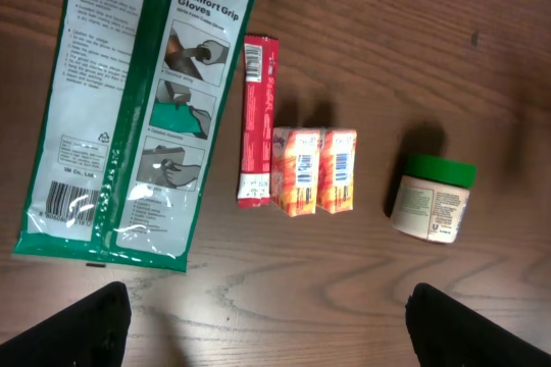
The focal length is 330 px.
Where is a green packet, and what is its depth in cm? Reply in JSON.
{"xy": [146, 54], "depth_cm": 26.0}
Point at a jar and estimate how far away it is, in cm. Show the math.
Location: (437, 184)
Edge pixels: (420, 237), (444, 159)
Span in pixels = √((444 - 420)² + (237 - 159)²) = 82 px
Physical span ≈ 8.0 cm
Depth = focal length × physical span / span in pixels = 330 × 8.0 / 82 = 32.2 cm
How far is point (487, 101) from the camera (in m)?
0.391
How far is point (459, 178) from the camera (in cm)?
32.3
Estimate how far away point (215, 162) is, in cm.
31.0
